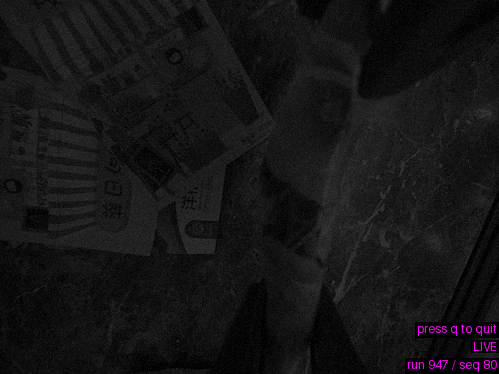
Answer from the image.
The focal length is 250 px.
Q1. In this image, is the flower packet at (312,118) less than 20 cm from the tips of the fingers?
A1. yes

